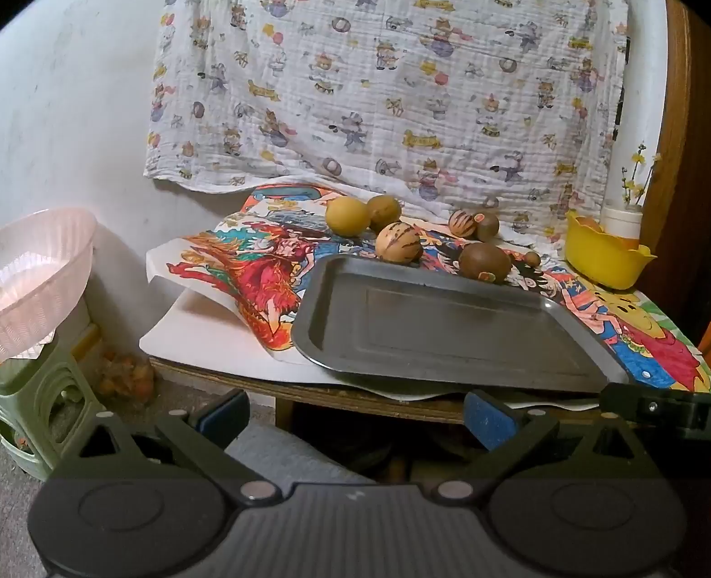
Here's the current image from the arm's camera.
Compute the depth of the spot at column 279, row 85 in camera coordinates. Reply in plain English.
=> Close to 540 mm.
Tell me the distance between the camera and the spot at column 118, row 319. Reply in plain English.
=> Roughly 835 mm from the viewpoint.
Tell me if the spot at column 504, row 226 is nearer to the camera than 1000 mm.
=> yes
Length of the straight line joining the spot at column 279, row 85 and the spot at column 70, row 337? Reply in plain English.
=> They're about 905 mm apart.
